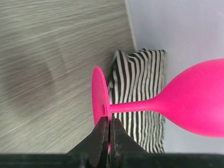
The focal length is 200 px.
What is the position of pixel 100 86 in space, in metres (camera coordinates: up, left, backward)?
(-0.002, 0.009, -0.157)

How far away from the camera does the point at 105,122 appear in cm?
13.1

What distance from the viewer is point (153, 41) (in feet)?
1.202

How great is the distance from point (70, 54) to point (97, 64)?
1.72 inches

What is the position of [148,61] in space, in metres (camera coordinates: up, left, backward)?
(0.033, -0.056, -0.301)

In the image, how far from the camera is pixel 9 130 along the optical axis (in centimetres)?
19.3

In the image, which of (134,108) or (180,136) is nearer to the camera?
(134,108)

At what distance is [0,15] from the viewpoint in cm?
18.5

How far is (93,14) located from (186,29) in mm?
161

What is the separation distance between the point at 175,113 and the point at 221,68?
0.185ft

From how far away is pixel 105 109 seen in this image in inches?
5.90

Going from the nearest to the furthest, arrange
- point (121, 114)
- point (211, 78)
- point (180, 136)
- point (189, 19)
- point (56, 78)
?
point (211, 78) → point (56, 78) → point (121, 114) → point (189, 19) → point (180, 136)

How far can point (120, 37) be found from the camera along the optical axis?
0.995ft

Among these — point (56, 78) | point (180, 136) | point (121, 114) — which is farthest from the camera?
point (180, 136)

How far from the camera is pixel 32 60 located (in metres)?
0.208

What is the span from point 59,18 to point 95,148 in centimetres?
18.5

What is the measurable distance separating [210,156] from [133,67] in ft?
0.818

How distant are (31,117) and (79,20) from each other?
5.14 inches

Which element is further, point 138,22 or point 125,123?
point 138,22

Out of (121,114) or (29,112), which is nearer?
(29,112)

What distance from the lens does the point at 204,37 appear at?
12.44 inches

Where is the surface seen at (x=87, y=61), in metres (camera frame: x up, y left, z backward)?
(0.029, 0.032, -0.260)

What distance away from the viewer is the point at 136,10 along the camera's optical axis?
1.072 ft
